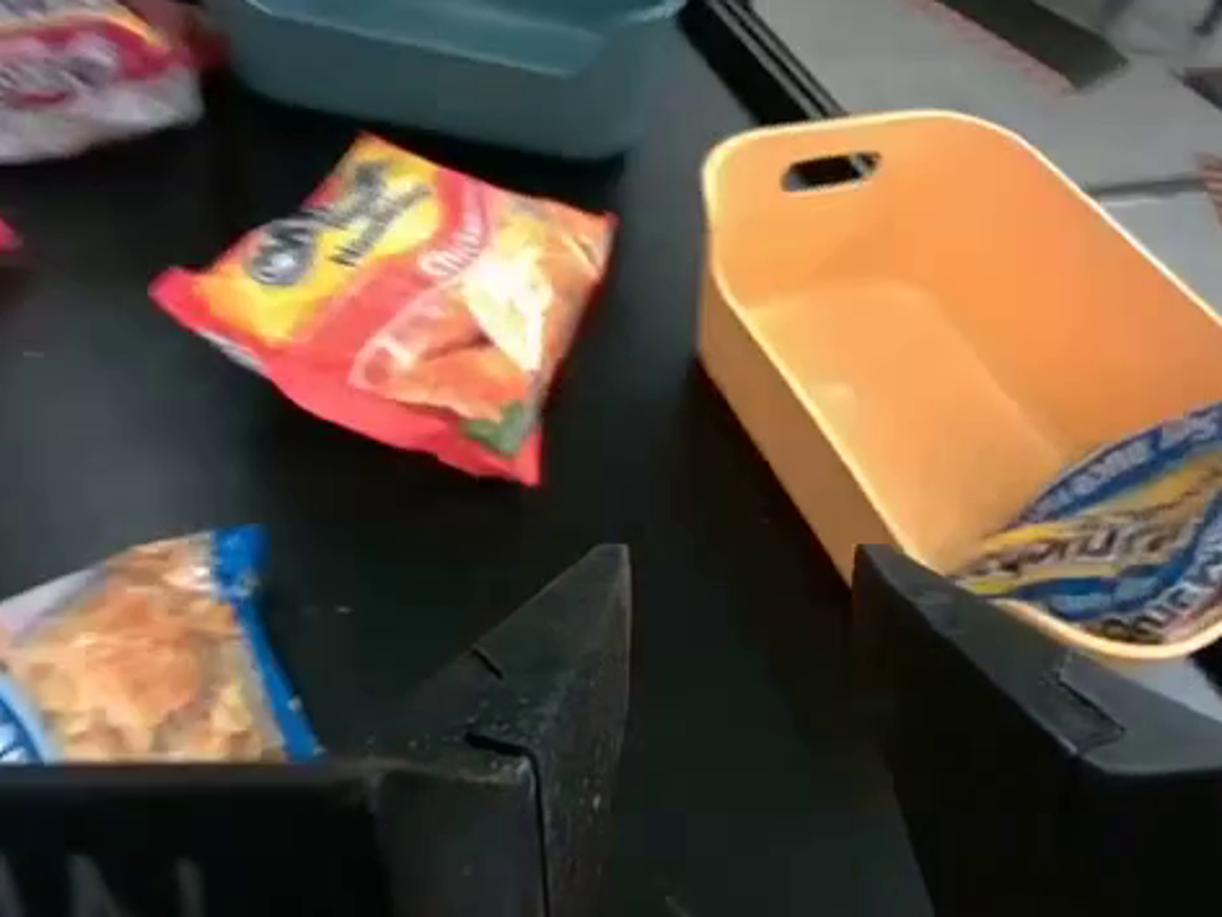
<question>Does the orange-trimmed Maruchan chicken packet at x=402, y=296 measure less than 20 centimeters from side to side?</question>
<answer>Yep</answer>
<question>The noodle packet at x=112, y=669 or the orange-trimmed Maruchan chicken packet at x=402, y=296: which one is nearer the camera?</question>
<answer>The noodle packet</answer>
